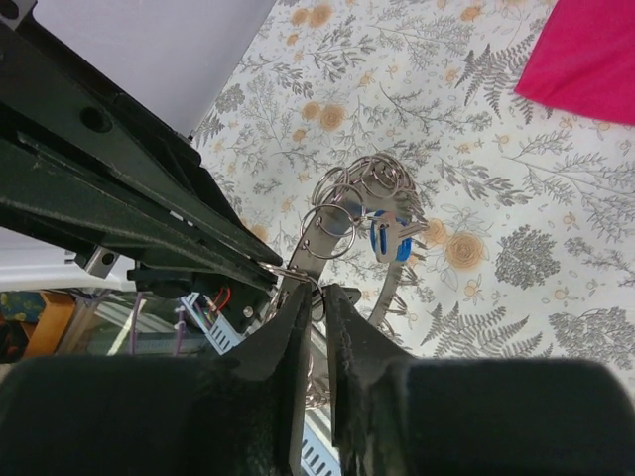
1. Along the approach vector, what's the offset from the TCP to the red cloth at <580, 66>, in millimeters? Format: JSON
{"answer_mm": 289}
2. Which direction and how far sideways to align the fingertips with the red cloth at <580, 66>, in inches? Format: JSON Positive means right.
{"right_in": 9.9}
